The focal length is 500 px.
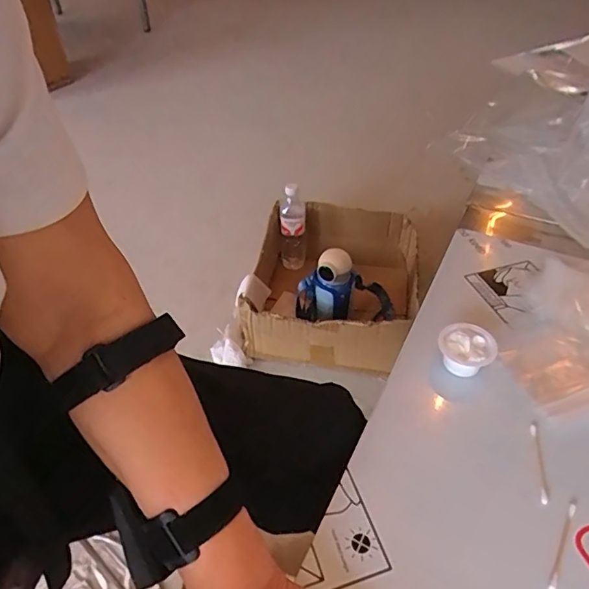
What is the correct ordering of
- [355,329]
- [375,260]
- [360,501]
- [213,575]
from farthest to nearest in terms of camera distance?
1. [375,260]
2. [355,329]
3. [360,501]
4. [213,575]

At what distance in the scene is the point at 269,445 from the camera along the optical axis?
440 mm

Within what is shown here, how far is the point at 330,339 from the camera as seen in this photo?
3.217 feet

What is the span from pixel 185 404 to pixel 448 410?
0.258 m

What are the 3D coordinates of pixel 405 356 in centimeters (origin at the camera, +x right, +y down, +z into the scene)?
(11.3, 6.3, 50.9)

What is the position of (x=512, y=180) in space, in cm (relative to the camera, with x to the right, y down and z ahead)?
(31.2, -16.4, 71.6)

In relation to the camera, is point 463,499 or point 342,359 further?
point 342,359

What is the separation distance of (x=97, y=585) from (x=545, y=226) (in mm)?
822

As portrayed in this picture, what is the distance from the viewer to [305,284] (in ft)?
3.440

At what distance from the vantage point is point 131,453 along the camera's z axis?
304 mm

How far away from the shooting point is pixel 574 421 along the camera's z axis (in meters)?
0.434

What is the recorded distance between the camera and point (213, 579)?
0.999 feet

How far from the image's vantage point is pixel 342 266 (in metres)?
0.992

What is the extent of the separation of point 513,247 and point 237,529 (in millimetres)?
476

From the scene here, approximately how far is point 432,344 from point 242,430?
21.7 cm

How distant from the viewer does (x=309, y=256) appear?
49.36 inches

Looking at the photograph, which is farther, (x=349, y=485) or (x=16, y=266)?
(x=349, y=485)

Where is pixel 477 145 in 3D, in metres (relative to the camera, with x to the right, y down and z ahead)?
(0.283, -0.230, 0.772)

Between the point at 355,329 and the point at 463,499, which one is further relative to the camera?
the point at 355,329

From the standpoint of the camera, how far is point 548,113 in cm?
82.0

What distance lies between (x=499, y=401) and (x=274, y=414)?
20.9 centimetres

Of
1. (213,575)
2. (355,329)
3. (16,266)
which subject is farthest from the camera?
(355,329)

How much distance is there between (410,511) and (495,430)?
0.361 ft
